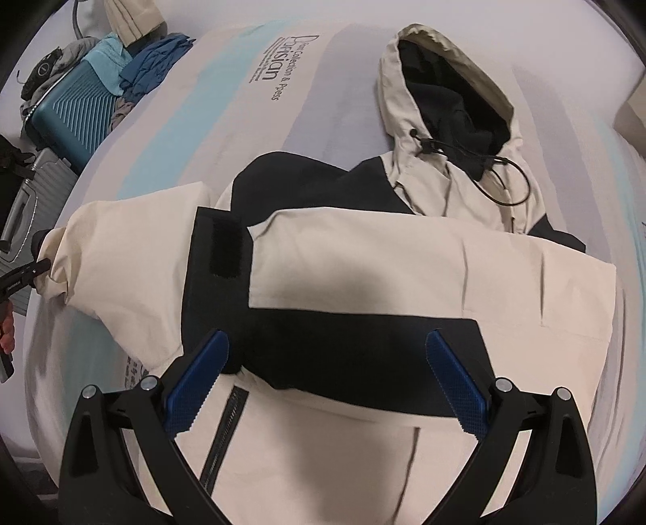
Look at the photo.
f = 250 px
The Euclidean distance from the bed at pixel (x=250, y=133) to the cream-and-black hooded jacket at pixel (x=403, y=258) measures 281 mm.
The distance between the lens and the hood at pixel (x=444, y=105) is 271 mm.
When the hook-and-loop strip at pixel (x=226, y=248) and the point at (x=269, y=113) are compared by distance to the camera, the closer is the hook-and-loop strip at pixel (x=226, y=248).
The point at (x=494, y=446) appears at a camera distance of 40 mm.
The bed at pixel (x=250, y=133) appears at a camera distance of 316 mm.
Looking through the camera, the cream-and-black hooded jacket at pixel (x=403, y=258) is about 204 mm away.
